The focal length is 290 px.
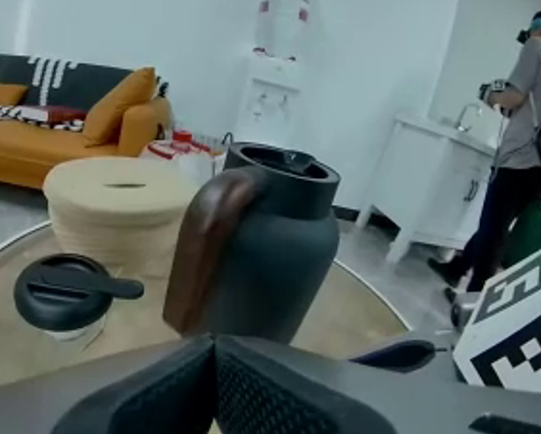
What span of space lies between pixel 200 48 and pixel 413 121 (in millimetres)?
1320

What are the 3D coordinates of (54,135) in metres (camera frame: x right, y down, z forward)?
(-0.859, -0.330, 0.937)

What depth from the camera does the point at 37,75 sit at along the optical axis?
1.184m

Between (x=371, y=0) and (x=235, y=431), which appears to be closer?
(x=235, y=431)

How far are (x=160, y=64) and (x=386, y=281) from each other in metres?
1.714

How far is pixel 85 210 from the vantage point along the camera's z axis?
10.79 inches

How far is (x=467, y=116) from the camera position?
6.178ft

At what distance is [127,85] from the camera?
0.933 meters

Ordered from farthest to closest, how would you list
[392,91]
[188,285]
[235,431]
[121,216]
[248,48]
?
1. [392,91]
2. [248,48]
3. [121,216]
4. [188,285]
5. [235,431]

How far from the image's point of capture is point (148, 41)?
4.394 feet

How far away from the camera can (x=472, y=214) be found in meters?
1.723

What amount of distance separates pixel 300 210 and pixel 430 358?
14.6 centimetres

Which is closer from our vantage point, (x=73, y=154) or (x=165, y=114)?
(x=73, y=154)

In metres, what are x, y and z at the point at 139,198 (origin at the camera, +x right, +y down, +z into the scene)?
(-0.163, -0.022, 0.336)

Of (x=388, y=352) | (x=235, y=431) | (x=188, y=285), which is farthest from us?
(x=388, y=352)

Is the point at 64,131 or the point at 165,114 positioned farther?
the point at 165,114

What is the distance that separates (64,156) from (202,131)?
0.883 meters

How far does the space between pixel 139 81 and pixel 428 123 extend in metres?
1.532

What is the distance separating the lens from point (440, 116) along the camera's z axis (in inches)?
75.98

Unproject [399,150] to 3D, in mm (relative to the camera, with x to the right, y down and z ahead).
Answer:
(834, -410, 1810)

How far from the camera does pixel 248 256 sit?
207 mm

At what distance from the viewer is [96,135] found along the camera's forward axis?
3.063ft

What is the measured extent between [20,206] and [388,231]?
92.54 inches
